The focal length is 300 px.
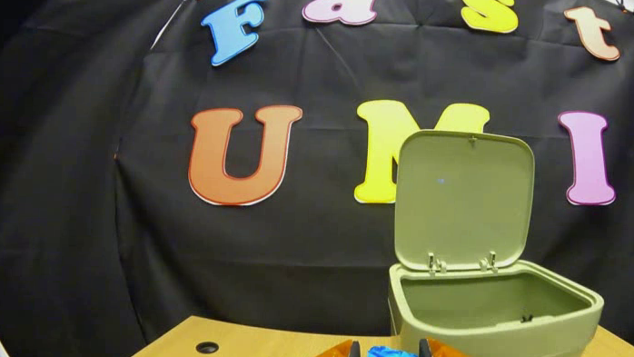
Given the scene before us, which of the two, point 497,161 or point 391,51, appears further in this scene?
point 391,51

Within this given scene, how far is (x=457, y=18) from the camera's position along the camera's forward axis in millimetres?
678

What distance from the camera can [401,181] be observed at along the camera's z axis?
318mm

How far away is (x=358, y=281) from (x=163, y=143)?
2.156 feet

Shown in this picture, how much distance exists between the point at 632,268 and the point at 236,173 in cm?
111.1

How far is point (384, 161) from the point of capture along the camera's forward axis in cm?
66.8

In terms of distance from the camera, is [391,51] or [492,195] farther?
[391,51]

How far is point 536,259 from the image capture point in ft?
1.683

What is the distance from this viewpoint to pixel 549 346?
12.2 cm

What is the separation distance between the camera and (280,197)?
67.7 centimetres

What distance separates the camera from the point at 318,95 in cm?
71.5

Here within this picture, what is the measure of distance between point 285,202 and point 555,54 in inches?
35.61

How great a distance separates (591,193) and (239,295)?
940mm

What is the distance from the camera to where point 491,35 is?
25.60 inches

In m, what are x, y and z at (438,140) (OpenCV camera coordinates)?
(0.135, -0.053, 0.308)

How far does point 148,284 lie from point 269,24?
2.941 ft

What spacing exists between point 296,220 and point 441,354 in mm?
577

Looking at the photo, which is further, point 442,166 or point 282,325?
point 282,325

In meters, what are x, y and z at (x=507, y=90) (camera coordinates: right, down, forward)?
(0.477, -0.292, 0.621)

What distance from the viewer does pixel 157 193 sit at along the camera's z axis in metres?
0.700

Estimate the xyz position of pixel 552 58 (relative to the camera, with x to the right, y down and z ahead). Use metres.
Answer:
(0.638, -0.450, 0.579)
